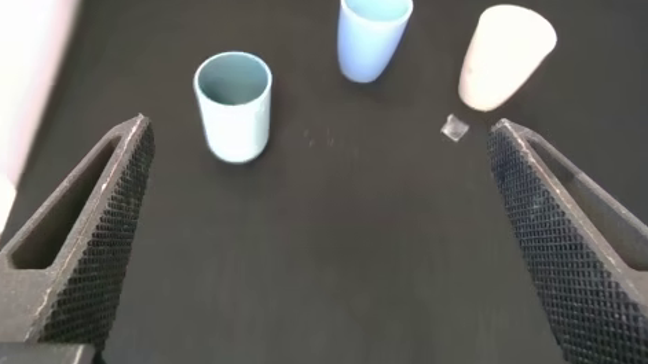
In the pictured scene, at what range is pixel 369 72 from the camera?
1.745 feet

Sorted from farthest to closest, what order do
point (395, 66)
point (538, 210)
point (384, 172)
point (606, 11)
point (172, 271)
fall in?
point (606, 11) → point (395, 66) → point (384, 172) → point (172, 271) → point (538, 210)

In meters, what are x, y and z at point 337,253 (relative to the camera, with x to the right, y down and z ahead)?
(0.012, 0.067, 0.430)

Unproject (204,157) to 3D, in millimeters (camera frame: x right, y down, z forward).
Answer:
(-131, -27, 474)

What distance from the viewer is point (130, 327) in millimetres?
373

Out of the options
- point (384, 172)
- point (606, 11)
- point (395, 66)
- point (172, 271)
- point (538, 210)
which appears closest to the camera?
point (538, 210)

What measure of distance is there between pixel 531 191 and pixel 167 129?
448 millimetres

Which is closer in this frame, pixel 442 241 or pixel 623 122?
pixel 442 241

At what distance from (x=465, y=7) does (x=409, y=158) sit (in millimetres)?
287

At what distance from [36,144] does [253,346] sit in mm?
329

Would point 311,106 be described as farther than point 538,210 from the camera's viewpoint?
Yes

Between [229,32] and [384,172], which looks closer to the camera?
[384,172]

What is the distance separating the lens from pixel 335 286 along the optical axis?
16.26 inches

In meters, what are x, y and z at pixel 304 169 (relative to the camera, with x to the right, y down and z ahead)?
(-0.022, -0.014, 0.477)

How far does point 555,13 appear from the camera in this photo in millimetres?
655

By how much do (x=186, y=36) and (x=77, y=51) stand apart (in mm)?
145

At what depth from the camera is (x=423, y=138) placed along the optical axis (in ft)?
1.69

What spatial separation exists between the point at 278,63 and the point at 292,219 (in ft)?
0.73

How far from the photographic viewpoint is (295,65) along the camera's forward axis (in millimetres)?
563

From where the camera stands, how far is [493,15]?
1.581 ft

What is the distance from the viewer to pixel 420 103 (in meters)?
0.54

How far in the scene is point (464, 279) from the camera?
43.0 cm

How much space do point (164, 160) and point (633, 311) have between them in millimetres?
451
